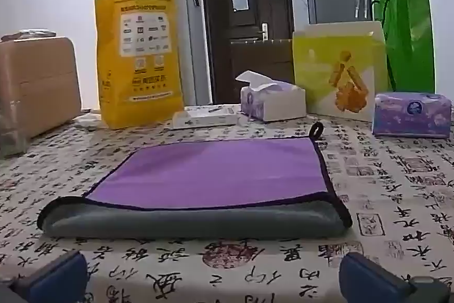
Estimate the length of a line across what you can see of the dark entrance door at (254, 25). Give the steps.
True size ≈ 115.5 cm
Edges: (207, 30), (293, 22)
Size in the image = √((293 - 207)² + (30 - 22)²) = 86 px
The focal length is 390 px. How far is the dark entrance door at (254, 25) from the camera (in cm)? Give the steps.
Distance from the camera = focal length · true size / size in the image = 390 · 115.5 / 86 = 523.8 cm
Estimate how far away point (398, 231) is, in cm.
30.9
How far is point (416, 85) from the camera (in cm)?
70.8
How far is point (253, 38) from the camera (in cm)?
495.5
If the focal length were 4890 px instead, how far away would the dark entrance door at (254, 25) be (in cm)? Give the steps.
Distance from the camera = focal length · true size / size in the image = 4890 · 115.5 / 86 = 6567.4 cm
